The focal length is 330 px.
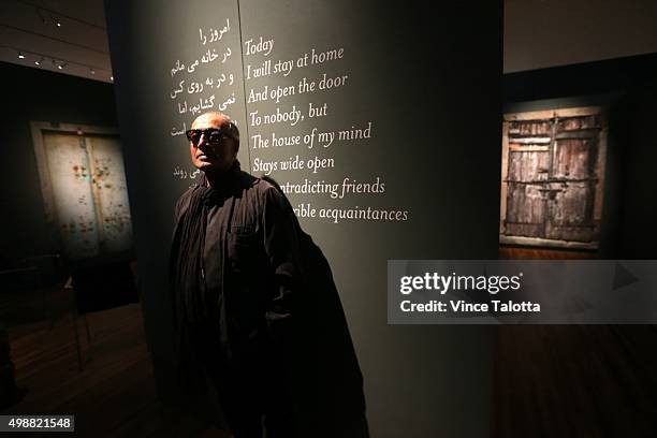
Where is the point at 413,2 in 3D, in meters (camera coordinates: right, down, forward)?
(0.34, -0.86, 1.29)

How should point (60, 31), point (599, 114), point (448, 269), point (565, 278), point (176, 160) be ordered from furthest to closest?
point (599, 114)
point (565, 278)
point (60, 31)
point (176, 160)
point (448, 269)

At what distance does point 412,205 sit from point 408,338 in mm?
646

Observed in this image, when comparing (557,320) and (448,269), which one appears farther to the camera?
(557,320)

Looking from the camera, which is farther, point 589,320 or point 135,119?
point 589,320

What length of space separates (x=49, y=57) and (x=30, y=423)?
4589 millimetres

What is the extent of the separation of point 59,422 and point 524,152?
7.23 metres

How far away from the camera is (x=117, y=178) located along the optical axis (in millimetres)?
6070

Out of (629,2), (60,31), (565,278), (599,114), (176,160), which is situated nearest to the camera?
(176,160)

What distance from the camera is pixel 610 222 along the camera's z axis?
564 centimetres

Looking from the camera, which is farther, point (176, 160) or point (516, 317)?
point (516, 317)

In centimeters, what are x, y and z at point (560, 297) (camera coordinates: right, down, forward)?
(277, 94, 389)

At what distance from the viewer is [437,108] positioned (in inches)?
52.3

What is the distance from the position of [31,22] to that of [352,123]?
4.18m

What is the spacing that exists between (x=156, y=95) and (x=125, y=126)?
1.26 feet

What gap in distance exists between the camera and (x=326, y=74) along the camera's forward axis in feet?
4.91

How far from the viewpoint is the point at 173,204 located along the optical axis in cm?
213

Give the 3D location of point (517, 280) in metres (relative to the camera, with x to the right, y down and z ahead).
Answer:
(2.52, 0.82, 4.34)

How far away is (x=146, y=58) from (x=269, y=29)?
99 centimetres

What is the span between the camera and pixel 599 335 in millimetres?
3168

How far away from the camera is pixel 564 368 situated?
2.62 metres

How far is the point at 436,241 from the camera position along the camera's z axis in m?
1.41

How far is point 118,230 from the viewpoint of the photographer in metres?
6.13
